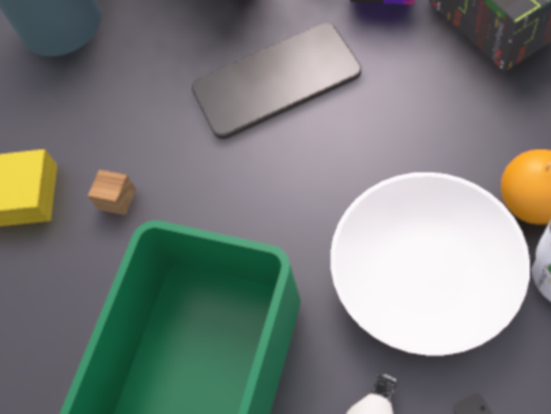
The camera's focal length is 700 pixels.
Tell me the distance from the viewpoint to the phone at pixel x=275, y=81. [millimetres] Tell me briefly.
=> Maybe 675 millimetres.
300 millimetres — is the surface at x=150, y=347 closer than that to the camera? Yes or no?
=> No
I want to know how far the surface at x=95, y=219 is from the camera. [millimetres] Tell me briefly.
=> Maybe 642 millimetres.
